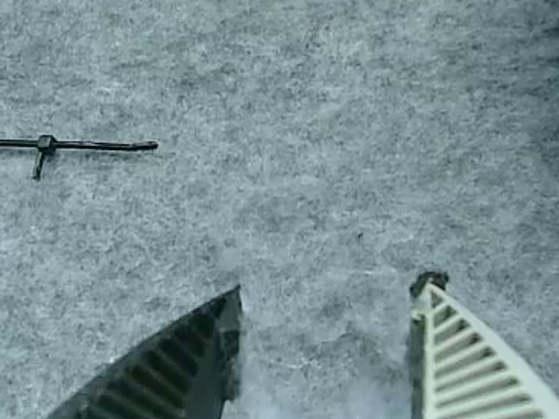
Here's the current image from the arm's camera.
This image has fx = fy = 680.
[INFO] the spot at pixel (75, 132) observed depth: 205 mm
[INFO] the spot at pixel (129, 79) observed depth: 205 mm
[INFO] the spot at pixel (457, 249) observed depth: 182 mm
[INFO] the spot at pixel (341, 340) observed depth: 182 mm
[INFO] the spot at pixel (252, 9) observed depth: 203 mm
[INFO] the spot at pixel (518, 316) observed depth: 177 mm
